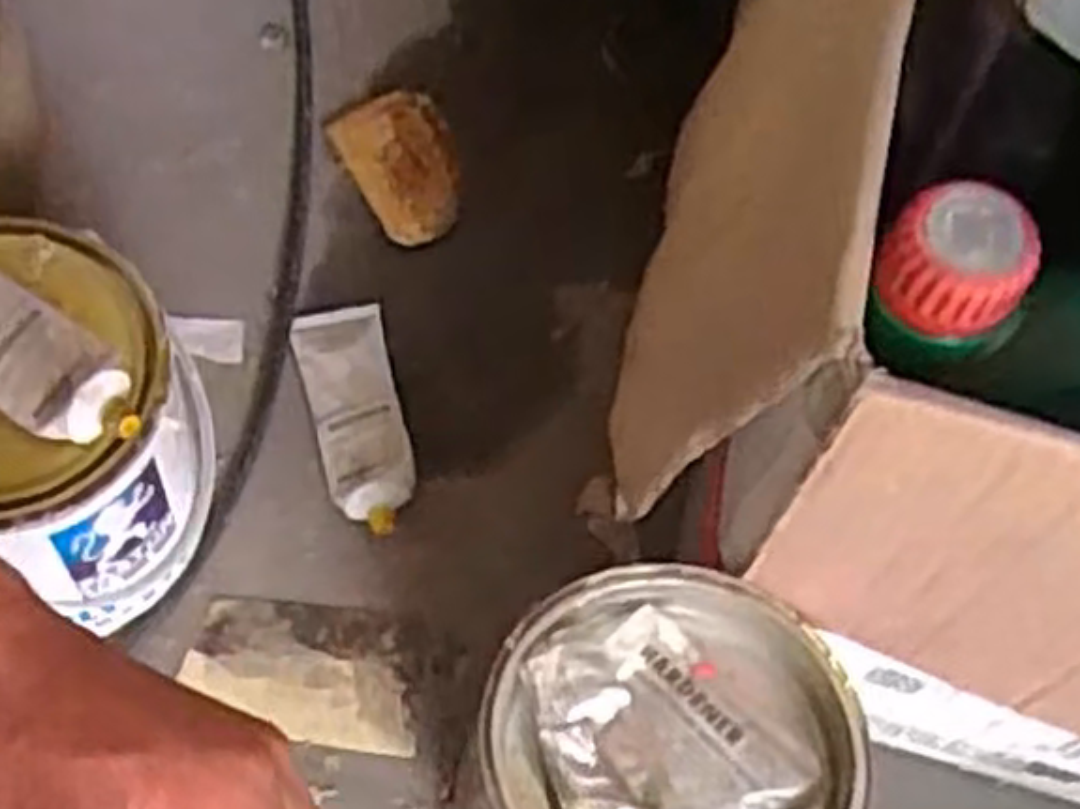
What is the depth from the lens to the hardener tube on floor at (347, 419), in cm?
75.0
